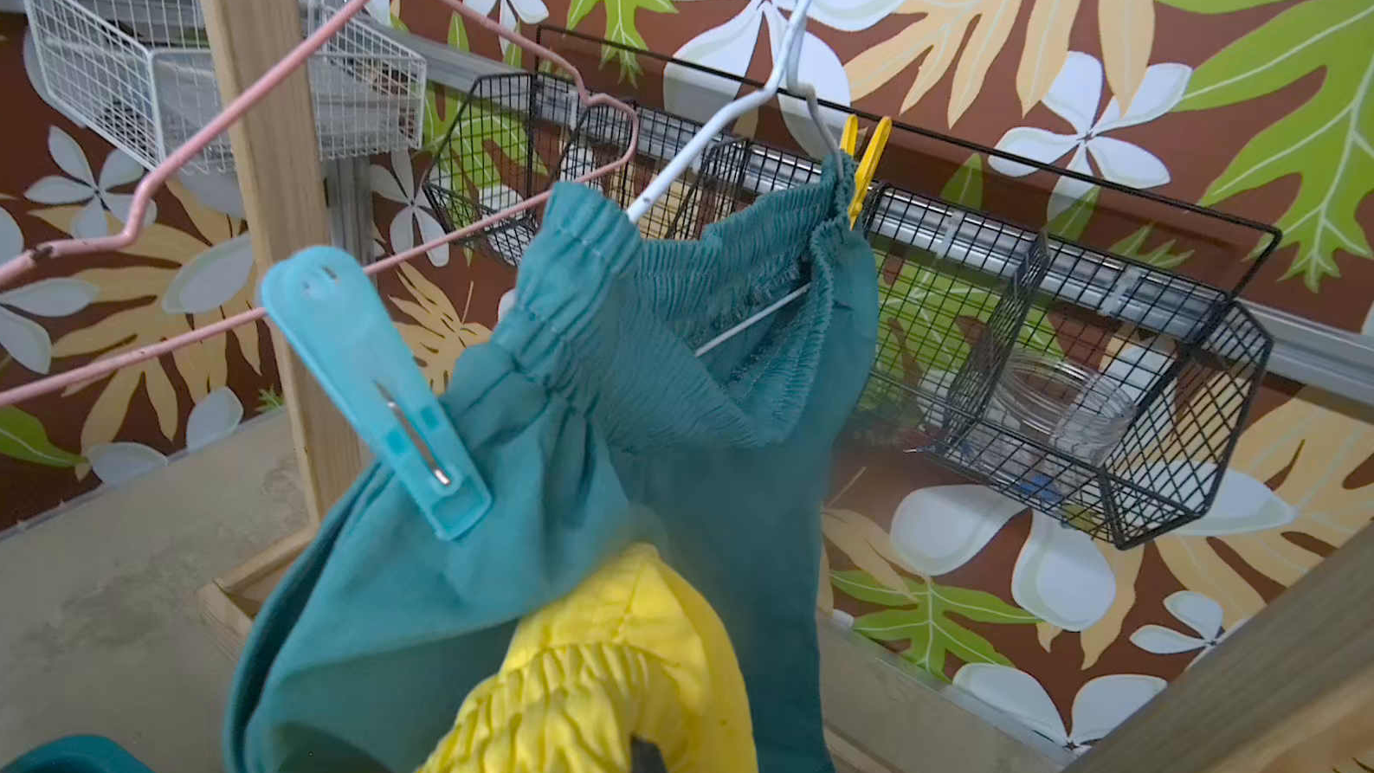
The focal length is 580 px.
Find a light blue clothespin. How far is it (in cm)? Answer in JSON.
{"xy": [372, 393], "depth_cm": 10.1}
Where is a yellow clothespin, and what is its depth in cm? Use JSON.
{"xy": [866, 163], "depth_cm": 31.5}
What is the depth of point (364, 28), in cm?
59.5
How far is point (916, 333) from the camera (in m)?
0.491
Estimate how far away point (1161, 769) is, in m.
0.211
